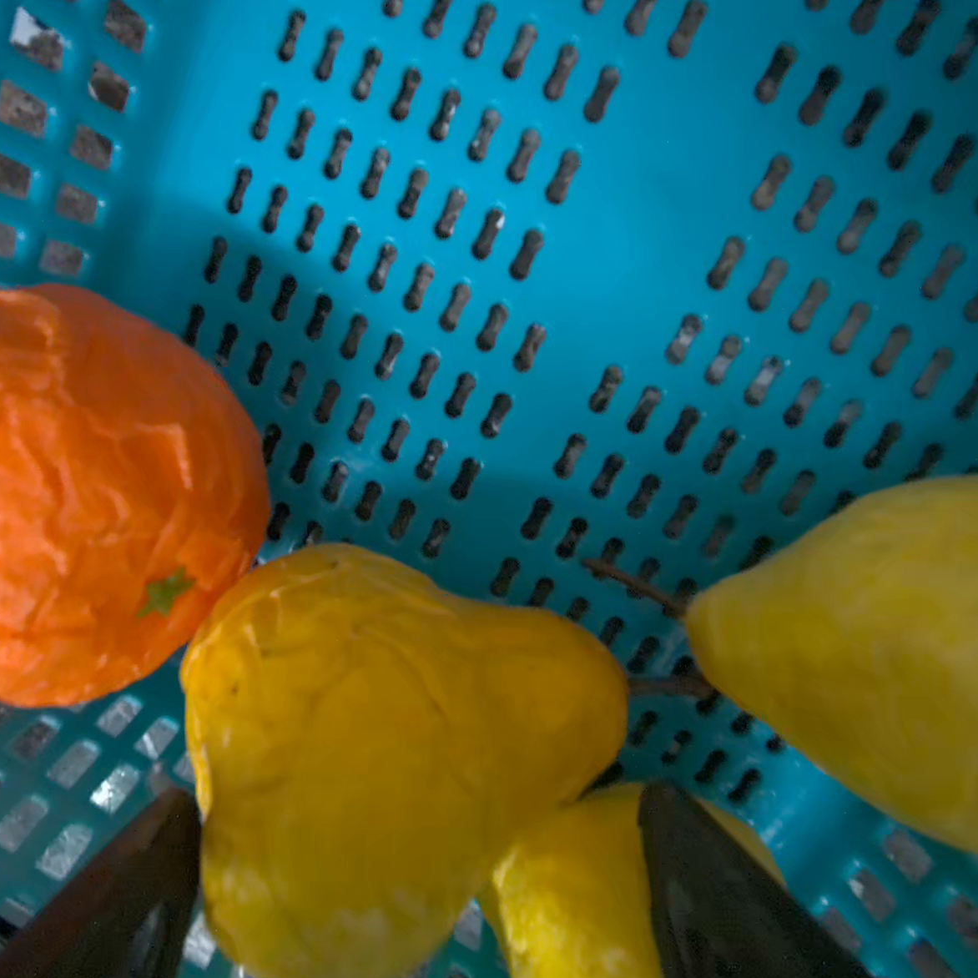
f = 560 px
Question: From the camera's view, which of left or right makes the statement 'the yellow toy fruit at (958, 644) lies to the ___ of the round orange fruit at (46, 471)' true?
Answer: right

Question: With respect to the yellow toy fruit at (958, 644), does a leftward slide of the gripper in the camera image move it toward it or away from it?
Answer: away from it

